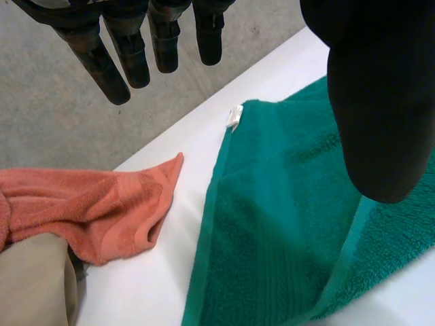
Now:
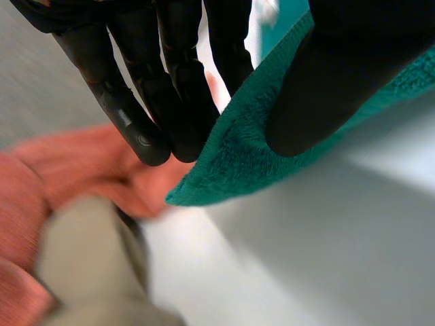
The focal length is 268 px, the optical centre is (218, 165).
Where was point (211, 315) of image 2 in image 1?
out of view
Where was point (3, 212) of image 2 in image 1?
out of view
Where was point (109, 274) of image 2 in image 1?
[44, 308]
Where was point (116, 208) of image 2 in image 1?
[69, 250]
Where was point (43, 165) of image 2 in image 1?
[17, 195]
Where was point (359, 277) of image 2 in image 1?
out of view
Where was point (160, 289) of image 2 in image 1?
out of view
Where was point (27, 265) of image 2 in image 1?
out of view
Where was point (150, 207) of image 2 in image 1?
[99, 255]
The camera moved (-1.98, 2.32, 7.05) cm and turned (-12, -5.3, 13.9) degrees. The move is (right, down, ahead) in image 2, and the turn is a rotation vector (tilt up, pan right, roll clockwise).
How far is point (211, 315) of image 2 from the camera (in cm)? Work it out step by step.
Match in image 1: out of view, so can't triangulate
Depth ≈ 16.7 cm
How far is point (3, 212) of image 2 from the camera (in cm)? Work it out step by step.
Match in image 1: out of view, so can't triangulate
Depth ≈ 24.0 cm
